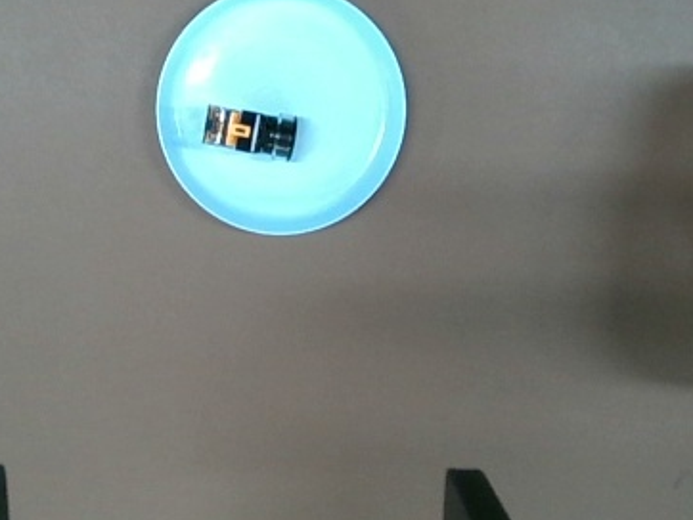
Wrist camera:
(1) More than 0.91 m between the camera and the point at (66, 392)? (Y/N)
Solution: N
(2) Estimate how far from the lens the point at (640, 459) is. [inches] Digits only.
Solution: 25.7
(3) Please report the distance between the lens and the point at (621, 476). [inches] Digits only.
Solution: 25.8
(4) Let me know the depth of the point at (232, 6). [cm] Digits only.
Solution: 53.4
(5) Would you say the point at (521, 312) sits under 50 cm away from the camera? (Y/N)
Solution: N
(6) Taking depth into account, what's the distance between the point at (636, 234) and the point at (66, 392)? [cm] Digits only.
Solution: 47.6
